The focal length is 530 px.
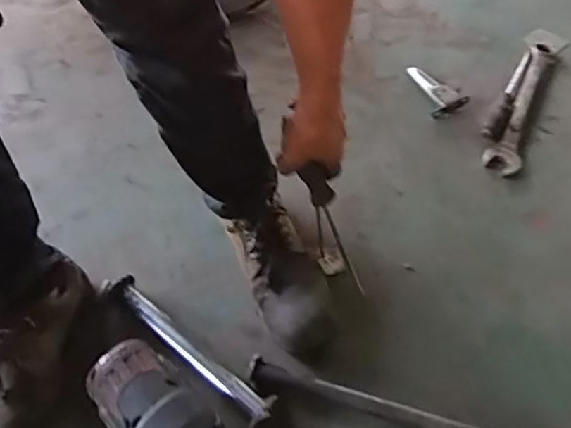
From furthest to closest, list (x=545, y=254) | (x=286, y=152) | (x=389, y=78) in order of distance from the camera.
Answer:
(x=389, y=78)
(x=545, y=254)
(x=286, y=152)

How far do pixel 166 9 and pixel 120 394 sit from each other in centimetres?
31.5

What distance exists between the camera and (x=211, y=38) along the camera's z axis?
1.597 ft

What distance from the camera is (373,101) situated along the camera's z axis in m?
1.00

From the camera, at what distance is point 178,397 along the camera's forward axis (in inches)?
17.50

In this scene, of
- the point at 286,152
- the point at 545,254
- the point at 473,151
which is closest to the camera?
the point at 286,152

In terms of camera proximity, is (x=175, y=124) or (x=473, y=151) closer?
(x=175, y=124)

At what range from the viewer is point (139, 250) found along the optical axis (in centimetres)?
82.4

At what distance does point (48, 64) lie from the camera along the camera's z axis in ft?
3.46

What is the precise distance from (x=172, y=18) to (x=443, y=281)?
0.55 meters

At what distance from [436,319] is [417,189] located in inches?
9.19

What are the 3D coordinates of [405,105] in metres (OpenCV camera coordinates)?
(0.231, -0.212, 1.009)

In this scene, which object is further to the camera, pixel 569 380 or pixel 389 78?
pixel 389 78

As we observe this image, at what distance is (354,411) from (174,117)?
410mm

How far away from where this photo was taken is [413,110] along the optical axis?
1004 mm

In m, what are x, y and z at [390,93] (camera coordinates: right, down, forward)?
(0.206, -0.238, 1.021)

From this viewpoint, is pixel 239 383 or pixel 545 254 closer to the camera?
pixel 239 383

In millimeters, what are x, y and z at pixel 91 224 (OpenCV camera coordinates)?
(-306, 13, 851)

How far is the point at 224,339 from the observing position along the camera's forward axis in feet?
2.43

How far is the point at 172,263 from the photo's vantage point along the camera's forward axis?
812mm

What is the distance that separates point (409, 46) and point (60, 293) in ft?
2.75

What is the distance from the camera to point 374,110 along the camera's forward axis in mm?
995

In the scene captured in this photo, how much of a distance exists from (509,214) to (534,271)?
4.20 inches
